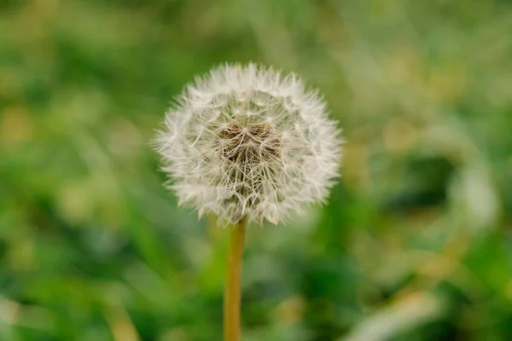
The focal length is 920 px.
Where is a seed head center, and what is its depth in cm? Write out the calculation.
Position in the image: (249, 143)
Endpoints: (222, 143), (281, 144)
Size in pixels = sqrt((281 - 222)**2 + (144 - 143)**2) = 59 px
True size ~ 1.4 cm
Depth = focal length * true size / size in pixels = 920 * 1.4 / 59 = 21.8 cm
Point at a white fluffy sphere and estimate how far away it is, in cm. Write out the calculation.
Position in the image: (249, 144)
Endpoints: (157, 137), (340, 153)
Size in pixels = sqrt((340 - 157)**2 + (153 - 137)**2) = 184 px
True size ~ 4.5 cm
Depth = focal length * true size / size in pixels = 920 * 4.5 / 184 = 22.5 cm
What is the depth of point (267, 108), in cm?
22.6
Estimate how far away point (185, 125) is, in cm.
23.1
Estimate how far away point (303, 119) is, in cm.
23.2
